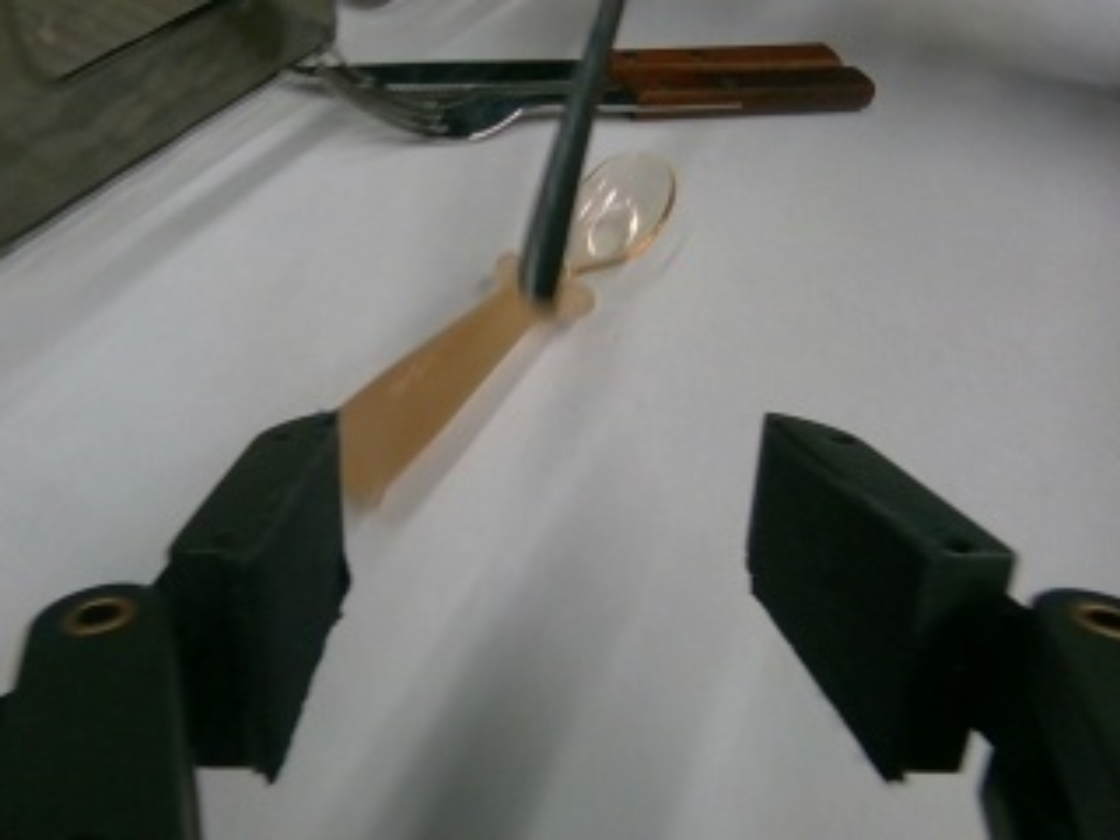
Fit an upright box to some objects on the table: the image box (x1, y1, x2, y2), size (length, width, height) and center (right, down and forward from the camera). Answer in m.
tan plastic spoon: [340, 154, 676, 504]; [0.149, 0.025, 0.015]; [-0.004, -0.034, 0.190] m

